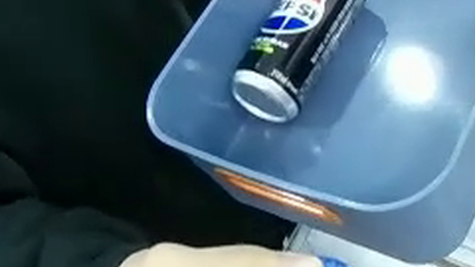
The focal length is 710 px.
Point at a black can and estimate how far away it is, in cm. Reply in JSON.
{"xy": [284, 60], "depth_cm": 44.4}
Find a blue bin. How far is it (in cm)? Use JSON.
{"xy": [384, 163], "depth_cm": 45.9}
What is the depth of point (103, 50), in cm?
50.6
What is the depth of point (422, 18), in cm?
49.5
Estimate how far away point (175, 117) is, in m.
0.44
